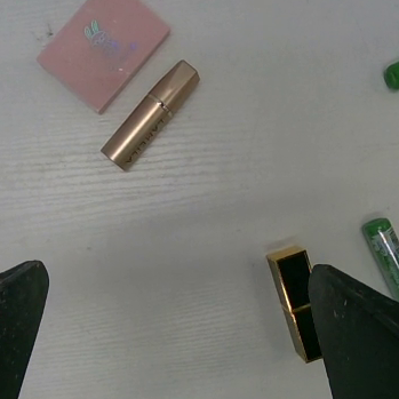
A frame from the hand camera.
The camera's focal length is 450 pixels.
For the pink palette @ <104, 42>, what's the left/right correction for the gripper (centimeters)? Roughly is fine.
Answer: Should be 5 centimeters left.
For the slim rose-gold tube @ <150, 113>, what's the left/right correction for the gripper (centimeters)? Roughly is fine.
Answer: Should be 2 centimeters left.
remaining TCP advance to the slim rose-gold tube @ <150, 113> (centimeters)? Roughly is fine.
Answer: Approx. 15 centimeters.
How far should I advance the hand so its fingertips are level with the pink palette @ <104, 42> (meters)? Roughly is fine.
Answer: 0.19 meters along the approach axis.
